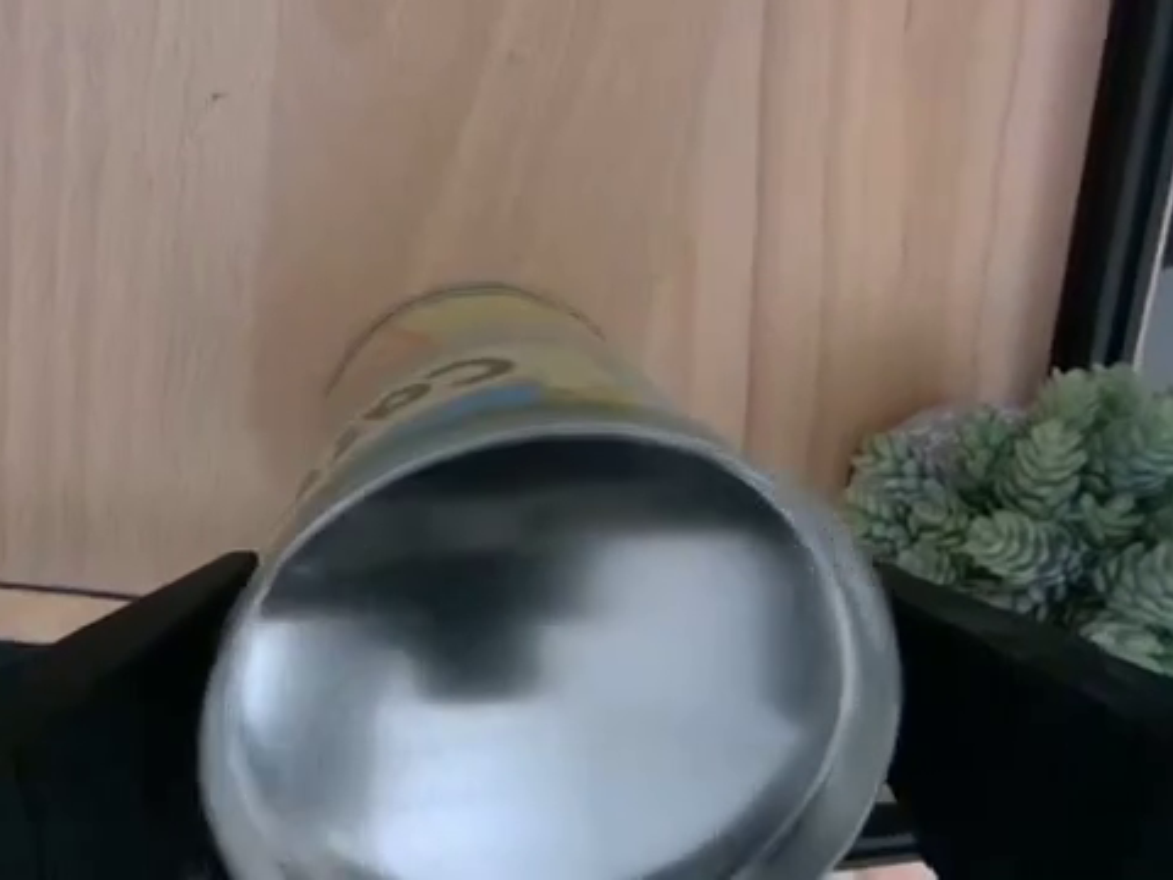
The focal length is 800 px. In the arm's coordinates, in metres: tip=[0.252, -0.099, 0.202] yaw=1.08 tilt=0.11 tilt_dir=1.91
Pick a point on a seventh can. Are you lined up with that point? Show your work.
Seventh can: pixel (543, 646)
Where the gripper would land: (551, 579)
Error right in the picture ≈ -0.005 m
Error up in the picture ≈ 0.003 m
Picture right, in the arm's axes = (cos(yaw), sin(yaw)) = (cos(1.08), sin(1.08)) = (0.471, 0.882)
Picture up, in the arm's axes = (-sin(yaw), cos(yaw)) = (-0.882, 0.471)
Move = error right × picture right + error up × picture up = -0.005 × (0.471, 0.882) + 0.003 × (-0.882, 0.471) = (-0.005, -0.003) m
Target = tip + move = (0.252, -0.099) + (-0.005, -0.003) = (0.247, -0.102) m
Distance to move = √((-0.005)² + (-0.003)²) = 0.006 m
Lined up (within 0.02 m)? 0.006 < 0.02, so yes
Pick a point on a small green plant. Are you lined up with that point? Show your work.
Small green plant: pixel (1032, 499)
Where the gripper would land: (551, 579)
Error right in the picture ≈ 0.172 m
Error up in the picture ≈ -0.036 m (measured parallel to the ground, though from here the point appears above the landing spot)
Picture right, in the arm's axes = (cos(yaw), sin(yaw)) = (cos(1.08), sin(1.08)) = (0.471, 0.882)
Picture up, in the arm's axes = (-sin(yaw), cos(yaw)) = (-0.882, 0.471)
Move = error right × picture right + error up × picture up = 0.172 × (0.471, 0.882) + (-0.036) × (-0.882, 0.471) = (0.113, 0.135) m
Target = tip + move = (0.252, -0.099) + (0.113, 0.135) = (0.365, 0.036) m
Distance to move = √(0.113² + 0.135²) = 0.176 m
Lined up (within 0.02 m)? 0.176 ≥ 0.02, so no
